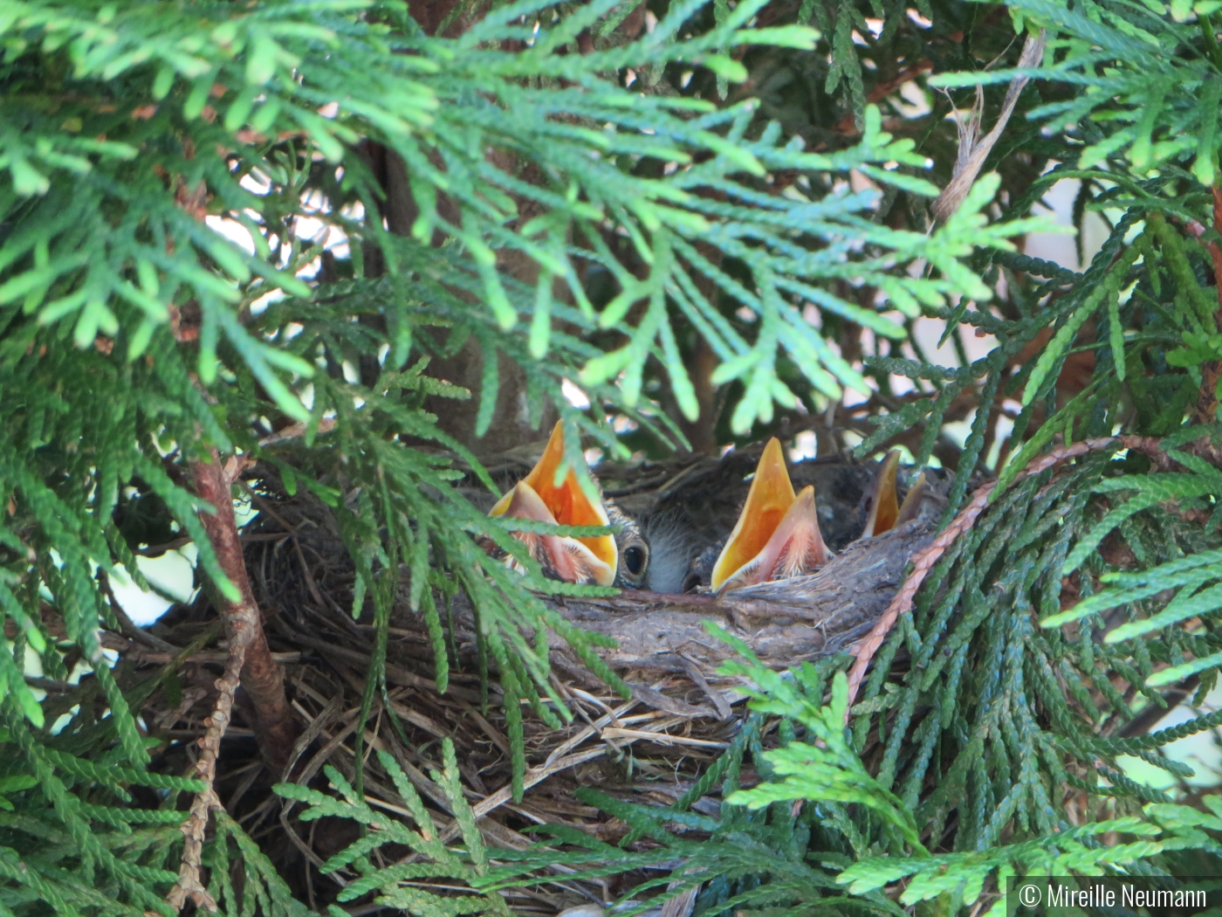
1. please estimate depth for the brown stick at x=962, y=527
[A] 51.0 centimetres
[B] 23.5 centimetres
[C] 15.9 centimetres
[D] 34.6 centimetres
D
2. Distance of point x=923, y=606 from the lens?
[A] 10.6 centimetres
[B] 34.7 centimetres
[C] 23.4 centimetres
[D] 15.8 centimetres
B
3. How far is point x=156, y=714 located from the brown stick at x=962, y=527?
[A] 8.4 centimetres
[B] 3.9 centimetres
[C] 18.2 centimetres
C
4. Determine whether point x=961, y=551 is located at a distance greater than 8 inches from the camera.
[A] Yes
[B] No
A
